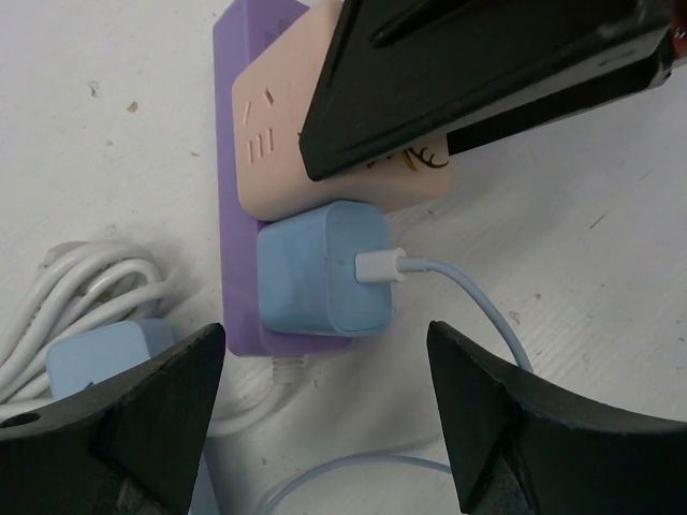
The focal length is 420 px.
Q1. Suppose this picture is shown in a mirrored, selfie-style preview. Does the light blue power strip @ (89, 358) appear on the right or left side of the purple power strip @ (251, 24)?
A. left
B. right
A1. B. right

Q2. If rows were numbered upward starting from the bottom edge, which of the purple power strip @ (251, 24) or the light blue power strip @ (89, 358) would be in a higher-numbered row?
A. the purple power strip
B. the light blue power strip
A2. A. the purple power strip

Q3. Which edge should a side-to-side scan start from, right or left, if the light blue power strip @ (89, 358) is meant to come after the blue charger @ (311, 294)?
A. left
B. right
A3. B. right

